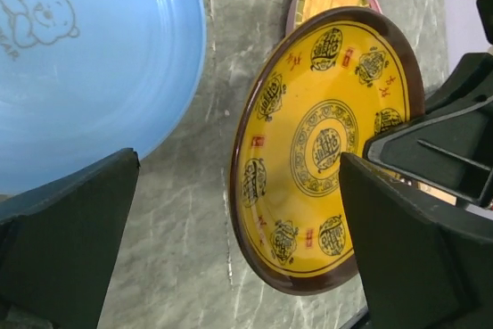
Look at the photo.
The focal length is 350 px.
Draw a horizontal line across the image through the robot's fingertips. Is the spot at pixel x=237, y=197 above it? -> No.
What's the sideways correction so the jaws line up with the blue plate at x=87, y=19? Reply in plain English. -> Compared with the fingertips, the blue plate at x=87, y=19 sits off to the side by 97 mm to the left.
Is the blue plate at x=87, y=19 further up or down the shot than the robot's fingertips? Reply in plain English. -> In the shot, the blue plate at x=87, y=19 appears further up.
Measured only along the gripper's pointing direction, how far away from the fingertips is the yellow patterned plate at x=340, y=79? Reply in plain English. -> The remaining forward travel before the fingers are even with the yellow patterned plate at x=340, y=79 is 59 mm.
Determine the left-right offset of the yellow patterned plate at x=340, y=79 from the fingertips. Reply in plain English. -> The side-to-side move that centers the gripper on the yellow patterned plate at x=340, y=79 is 55 mm to the right.
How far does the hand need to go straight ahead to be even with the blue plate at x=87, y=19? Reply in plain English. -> The remaining forward travel before the fingers are even with the blue plate at x=87, y=19 is 101 mm.
